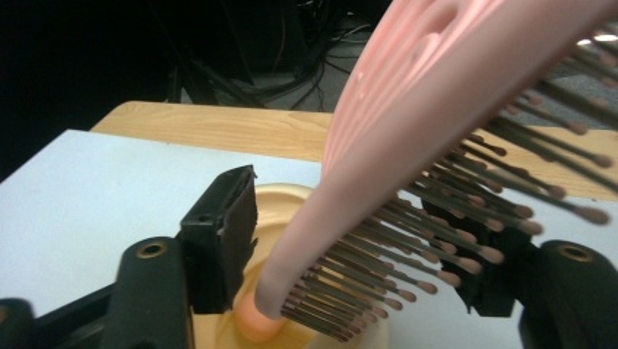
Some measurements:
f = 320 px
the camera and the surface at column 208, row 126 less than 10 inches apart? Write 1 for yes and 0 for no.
0

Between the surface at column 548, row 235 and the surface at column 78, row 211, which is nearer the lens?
the surface at column 548, row 235

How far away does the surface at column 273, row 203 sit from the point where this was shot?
approximately 6.1 inches

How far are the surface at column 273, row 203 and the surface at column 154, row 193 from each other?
approximately 8.5 inches

